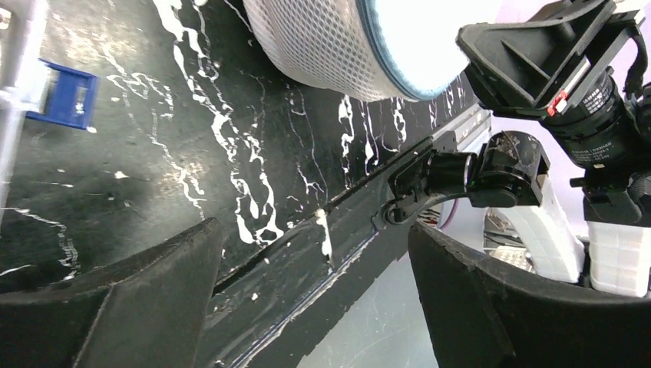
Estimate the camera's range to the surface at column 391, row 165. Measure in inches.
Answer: 16 in
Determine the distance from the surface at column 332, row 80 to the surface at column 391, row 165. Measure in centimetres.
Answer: 21 cm
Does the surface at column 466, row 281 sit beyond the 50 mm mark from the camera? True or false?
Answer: true
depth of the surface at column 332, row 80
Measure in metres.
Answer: 0.23 m
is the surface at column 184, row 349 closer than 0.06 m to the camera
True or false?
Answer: false
